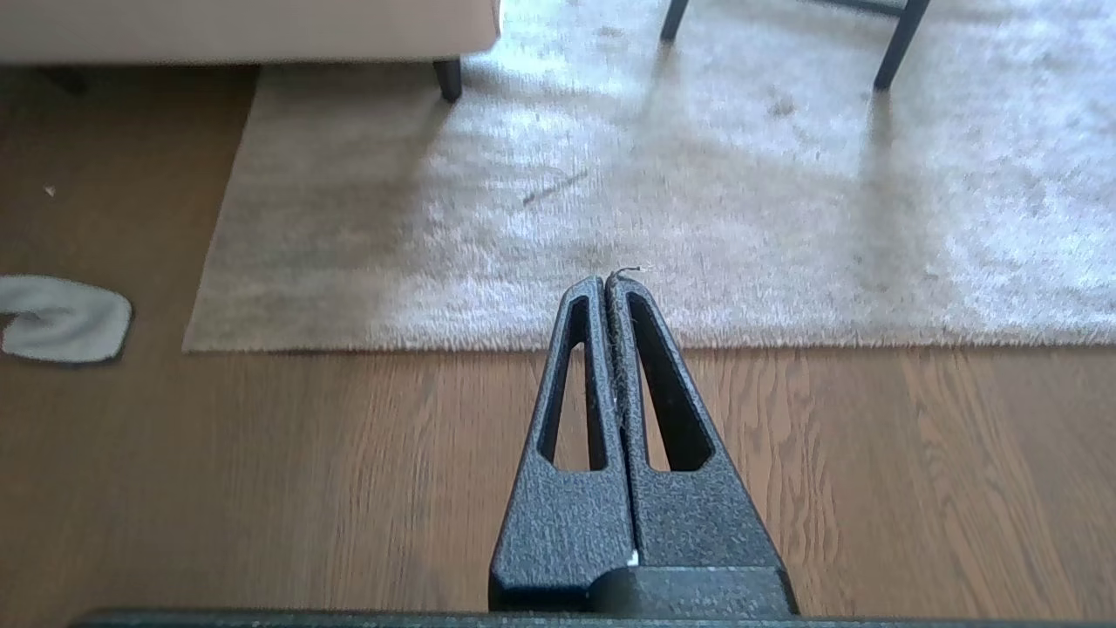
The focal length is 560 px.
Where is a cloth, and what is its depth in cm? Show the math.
Position in the image: (61, 318)
Edges: (59, 362), (67, 280)
Size in pixels = √((67 - 59)² + (362 - 280)²) = 82 px
Real size ≈ 11.2 cm
Distance = focal length × real size / size in pixels = 560 × 11.2 / 82 = 76.5 cm
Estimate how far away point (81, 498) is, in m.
0.692
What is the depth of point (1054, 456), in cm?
70.7
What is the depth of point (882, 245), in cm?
81.2
